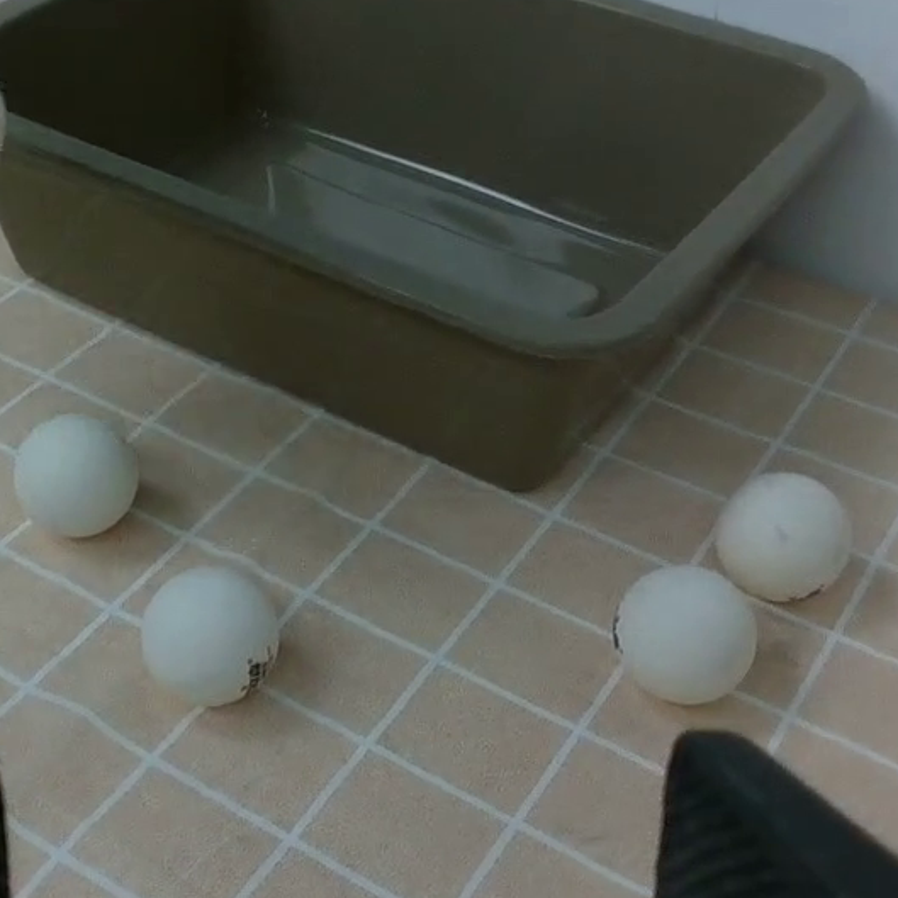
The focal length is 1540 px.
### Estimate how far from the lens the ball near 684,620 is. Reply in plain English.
About 17.0 in from the camera.

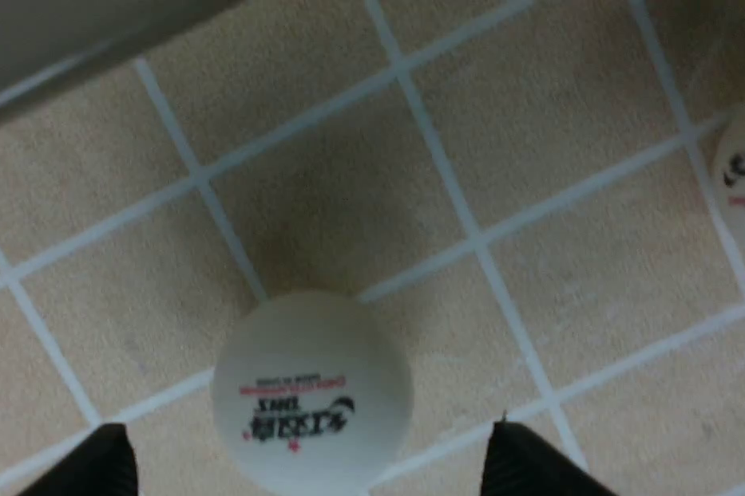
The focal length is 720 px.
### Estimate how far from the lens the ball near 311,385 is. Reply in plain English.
About 4.8 in from the camera.

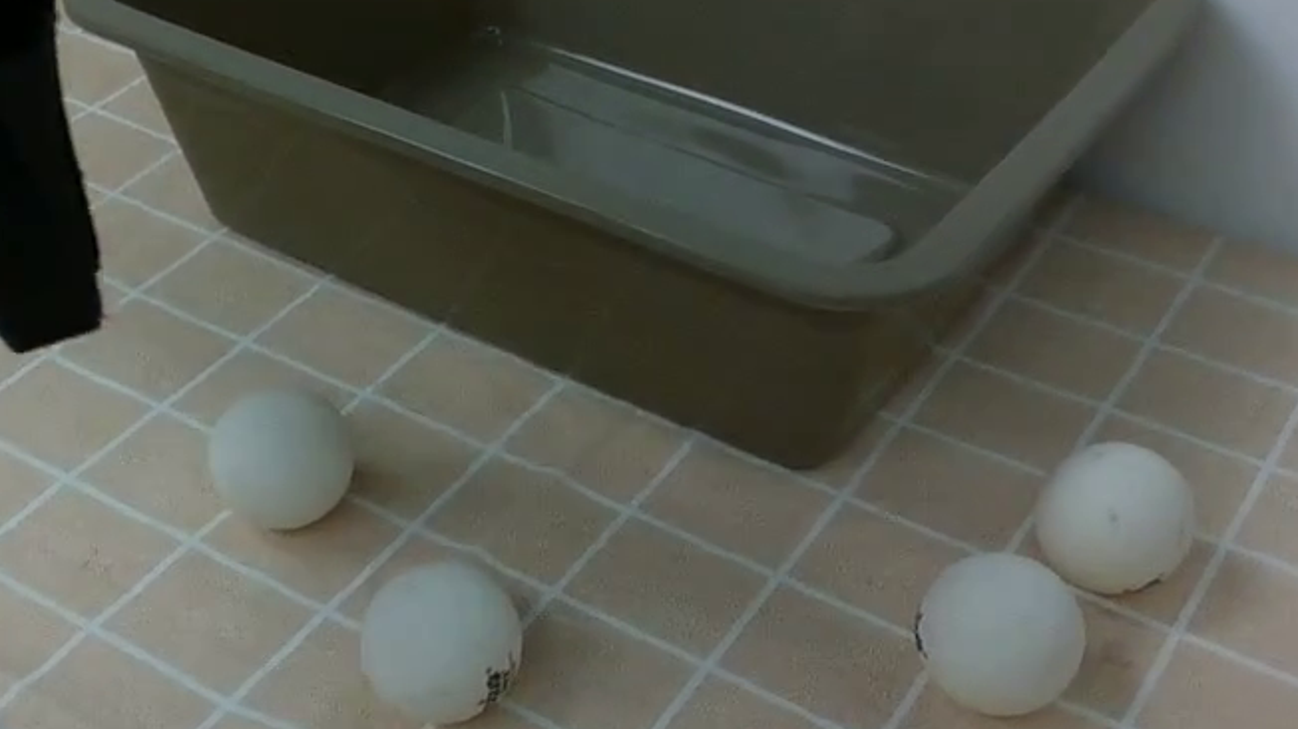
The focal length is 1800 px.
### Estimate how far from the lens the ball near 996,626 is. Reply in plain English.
About 16.9 in from the camera.

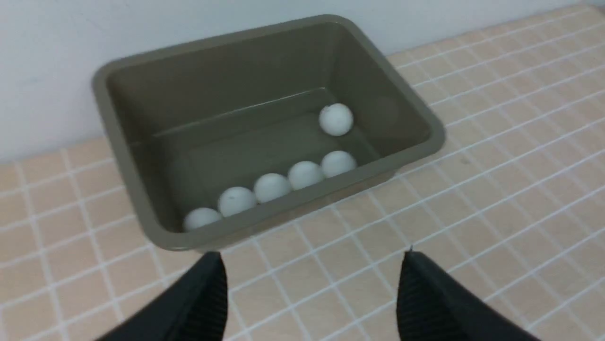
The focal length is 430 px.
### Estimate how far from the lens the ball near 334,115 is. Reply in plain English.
About 20.2 in from the camera.

